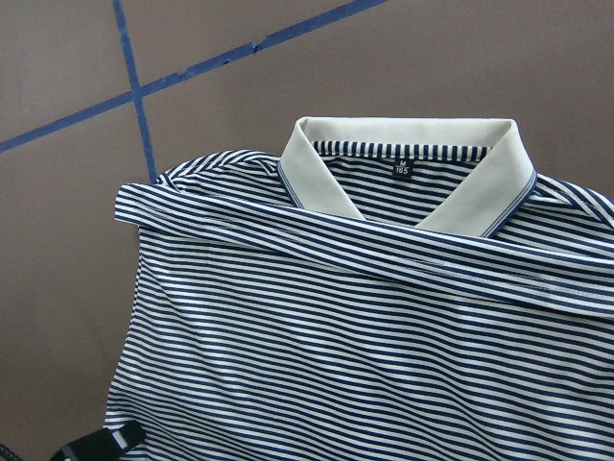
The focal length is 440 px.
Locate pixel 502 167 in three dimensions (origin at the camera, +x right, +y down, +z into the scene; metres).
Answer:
(0.120, -0.038, 0.274)

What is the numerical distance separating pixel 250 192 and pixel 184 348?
0.138 metres

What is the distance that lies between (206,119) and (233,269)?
0.137m

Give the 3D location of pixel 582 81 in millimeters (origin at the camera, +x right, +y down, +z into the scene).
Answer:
(185, -100, 299)

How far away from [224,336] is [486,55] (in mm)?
288

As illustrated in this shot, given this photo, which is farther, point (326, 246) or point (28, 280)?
point (28, 280)

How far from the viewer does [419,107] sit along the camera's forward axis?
0.333m

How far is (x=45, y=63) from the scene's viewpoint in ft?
1.456

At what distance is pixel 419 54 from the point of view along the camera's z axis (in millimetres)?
332

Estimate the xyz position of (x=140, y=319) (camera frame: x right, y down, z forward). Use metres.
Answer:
(-0.142, 0.076, 0.375)

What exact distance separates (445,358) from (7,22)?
0.530m

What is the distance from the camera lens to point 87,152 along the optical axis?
430 mm

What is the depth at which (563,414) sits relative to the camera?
265 millimetres

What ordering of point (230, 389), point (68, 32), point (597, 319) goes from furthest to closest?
point (68, 32), point (230, 389), point (597, 319)

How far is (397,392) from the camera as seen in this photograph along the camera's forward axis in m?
0.300

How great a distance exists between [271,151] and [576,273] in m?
0.235

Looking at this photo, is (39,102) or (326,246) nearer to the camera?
(326,246)

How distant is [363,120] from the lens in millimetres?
321

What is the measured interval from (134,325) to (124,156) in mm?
157

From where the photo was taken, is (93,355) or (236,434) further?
(93,355)

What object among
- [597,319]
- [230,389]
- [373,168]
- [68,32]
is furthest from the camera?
[68,32]

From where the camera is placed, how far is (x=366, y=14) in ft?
1.128

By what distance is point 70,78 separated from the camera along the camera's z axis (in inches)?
17.09
